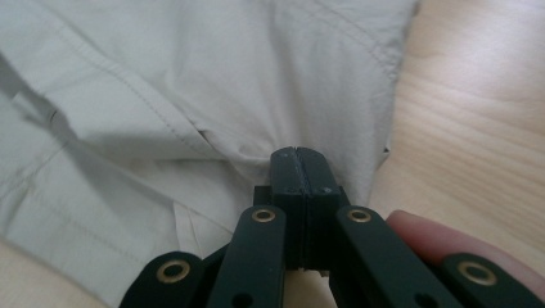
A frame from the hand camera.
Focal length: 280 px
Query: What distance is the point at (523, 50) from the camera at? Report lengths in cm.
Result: 16.7 centimetres.
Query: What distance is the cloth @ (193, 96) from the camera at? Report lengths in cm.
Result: 12.8 centimetres.
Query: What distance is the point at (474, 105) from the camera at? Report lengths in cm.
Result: 14.6 centimetres.
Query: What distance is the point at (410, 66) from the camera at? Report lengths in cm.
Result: 15.8 centimetres.
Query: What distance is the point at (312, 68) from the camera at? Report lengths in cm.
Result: 12.6 centimetres.
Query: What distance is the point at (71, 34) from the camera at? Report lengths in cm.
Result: 16.3 centimetres.
